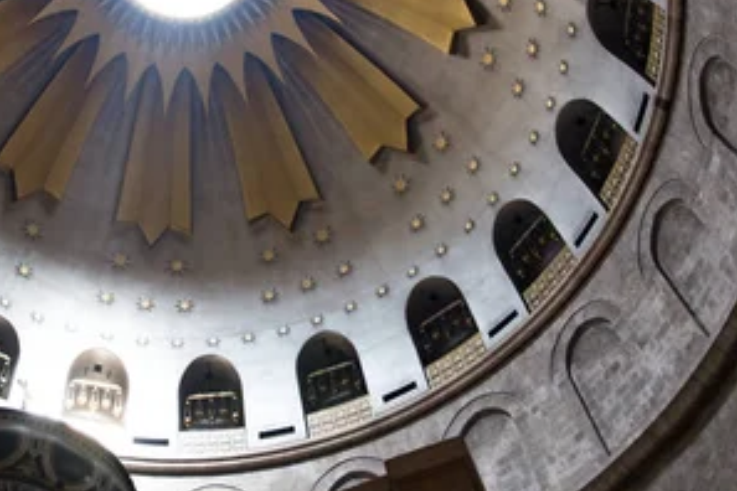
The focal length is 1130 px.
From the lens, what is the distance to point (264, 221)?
76.6ft

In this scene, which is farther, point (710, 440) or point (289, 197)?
point (289, 197)

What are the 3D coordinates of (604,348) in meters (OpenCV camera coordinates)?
(3.52, 1.53, 17.80)

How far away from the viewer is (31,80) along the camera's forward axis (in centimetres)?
2243

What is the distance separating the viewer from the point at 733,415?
48.6 ft

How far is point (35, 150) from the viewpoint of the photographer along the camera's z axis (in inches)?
880

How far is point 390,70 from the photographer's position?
74.7 ft

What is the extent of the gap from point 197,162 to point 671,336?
36.3ft

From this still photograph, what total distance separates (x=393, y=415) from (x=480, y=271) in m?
3.11

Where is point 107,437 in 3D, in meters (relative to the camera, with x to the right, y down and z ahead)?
(-4.63, 3.42, 19.98)

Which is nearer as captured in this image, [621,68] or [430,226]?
[621,68]

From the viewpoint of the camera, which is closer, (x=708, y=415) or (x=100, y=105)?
(x=708, y=415)

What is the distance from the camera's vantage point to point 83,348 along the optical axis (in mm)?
21180

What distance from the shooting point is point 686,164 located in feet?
54.8

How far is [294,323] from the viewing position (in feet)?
73.3

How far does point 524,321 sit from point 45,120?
1039 centimetres

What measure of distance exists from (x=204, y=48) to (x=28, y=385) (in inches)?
323

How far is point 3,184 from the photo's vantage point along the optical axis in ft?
71.9

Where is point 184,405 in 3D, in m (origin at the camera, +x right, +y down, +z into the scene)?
(-3.48, 3.03, 21.38)

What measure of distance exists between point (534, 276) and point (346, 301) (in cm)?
403

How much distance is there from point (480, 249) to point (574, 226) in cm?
231

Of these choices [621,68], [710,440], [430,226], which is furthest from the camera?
[430,226]

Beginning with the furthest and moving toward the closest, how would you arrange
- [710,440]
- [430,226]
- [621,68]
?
[430,226]
[621,68]
[710,440]
